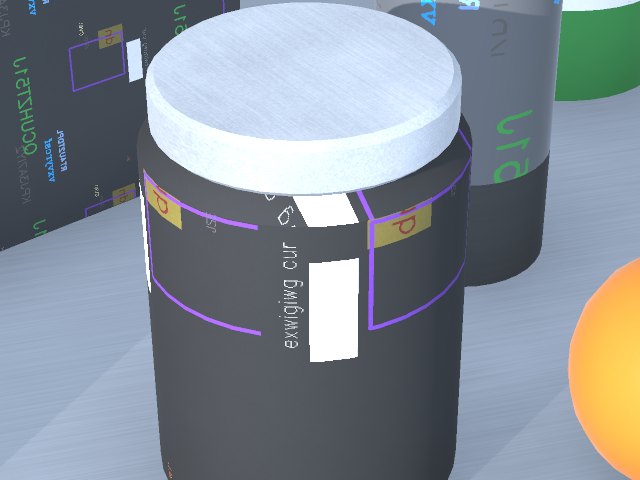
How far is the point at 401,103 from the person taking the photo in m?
0.38

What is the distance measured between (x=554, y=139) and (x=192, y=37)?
0.25 metres

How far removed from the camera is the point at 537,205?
21.17 inches

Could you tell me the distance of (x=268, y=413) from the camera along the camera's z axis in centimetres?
40.4

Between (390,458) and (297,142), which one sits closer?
(297,142)

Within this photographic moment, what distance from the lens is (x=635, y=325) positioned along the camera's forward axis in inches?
16.64

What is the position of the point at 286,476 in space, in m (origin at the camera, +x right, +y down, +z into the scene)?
(-0.009, 0.061, 0.415)

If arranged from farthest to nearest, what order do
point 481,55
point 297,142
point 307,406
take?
point 481,55 > point 307,406 > point 297,142

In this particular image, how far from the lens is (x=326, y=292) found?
0.38 m

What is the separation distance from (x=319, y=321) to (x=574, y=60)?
286 millimetres

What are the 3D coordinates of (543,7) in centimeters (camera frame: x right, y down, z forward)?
(6.9, -7.2, 49.2)

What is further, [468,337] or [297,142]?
[468,337]

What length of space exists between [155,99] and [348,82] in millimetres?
47

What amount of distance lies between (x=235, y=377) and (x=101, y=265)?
16.1 centimetres

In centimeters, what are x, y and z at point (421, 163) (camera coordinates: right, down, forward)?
(2.4, -1.8, 38.0)

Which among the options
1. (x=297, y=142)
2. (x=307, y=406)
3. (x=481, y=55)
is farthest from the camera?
(x=481, y=55)

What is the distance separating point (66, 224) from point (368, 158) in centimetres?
22.6

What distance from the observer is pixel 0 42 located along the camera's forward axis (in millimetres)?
520

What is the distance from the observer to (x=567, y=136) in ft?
2.05

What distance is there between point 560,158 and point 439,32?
0.448 feet

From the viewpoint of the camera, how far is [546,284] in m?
0.54

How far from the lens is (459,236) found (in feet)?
1.33
